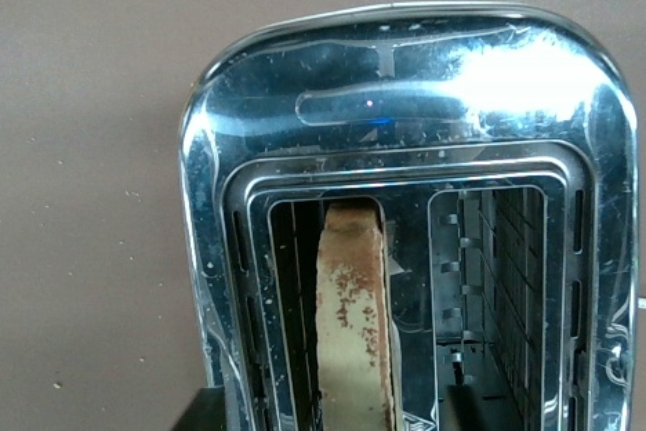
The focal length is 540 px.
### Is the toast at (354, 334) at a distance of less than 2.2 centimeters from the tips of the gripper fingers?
No.

